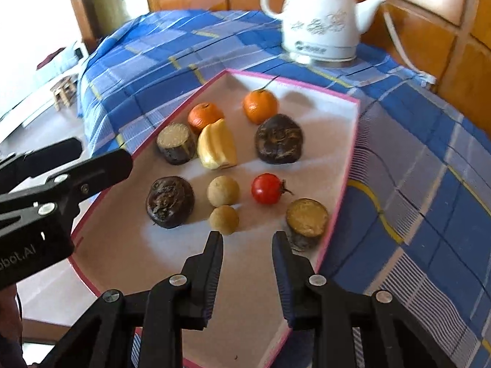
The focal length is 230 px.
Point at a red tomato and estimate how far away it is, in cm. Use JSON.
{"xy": [269, 187], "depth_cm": 17.6}
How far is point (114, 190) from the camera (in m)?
0.188
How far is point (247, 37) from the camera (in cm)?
42.4
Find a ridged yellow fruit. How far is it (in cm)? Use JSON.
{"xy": [216, 147], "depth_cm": 20.3}
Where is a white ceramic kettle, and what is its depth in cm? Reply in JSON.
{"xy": [323, 22], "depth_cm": 28.5}
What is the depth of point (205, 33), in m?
0.509
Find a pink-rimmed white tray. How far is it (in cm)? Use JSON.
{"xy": [125, 253], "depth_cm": 16.9}
